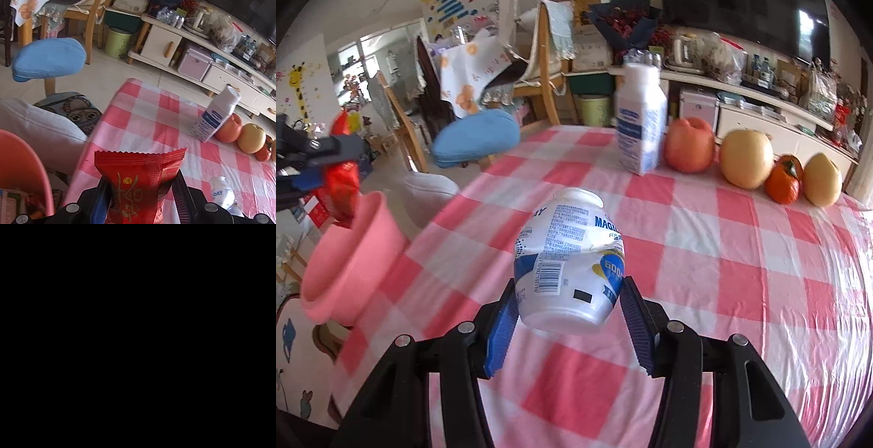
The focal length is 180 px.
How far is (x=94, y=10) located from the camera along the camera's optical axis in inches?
40.08

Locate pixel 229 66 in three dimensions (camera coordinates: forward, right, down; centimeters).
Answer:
(132.4, 76.8, -40.4)

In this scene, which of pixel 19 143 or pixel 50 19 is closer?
pixel 19 143

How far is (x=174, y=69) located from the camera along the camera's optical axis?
1.395m

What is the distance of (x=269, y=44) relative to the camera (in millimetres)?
1262

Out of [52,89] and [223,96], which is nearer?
[223,96]

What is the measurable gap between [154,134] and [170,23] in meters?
1.105

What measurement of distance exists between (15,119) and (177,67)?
4.265ft

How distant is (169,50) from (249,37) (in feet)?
2.617

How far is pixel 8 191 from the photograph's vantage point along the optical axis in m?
0.234

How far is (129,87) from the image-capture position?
44.6 cm

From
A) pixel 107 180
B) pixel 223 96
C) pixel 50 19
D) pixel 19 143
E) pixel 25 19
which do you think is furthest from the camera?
pixel 50 19

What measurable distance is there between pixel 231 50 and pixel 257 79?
39.8 cm

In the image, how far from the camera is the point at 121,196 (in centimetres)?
9.4

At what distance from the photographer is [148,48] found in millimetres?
1341

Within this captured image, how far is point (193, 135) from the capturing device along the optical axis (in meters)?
0.385

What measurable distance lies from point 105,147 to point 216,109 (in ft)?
0.741

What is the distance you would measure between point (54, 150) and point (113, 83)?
0.979m

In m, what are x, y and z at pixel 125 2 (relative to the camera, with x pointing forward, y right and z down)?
(1.239, -0.105, -0.903)

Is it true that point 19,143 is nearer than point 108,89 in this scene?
Yes

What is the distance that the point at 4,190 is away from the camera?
0.755ft

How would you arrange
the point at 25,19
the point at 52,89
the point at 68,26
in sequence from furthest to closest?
the point at 68,26 → the point at 25,19 → the point at 52,89

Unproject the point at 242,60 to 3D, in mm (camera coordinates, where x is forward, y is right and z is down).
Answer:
(1250, 863, -454)
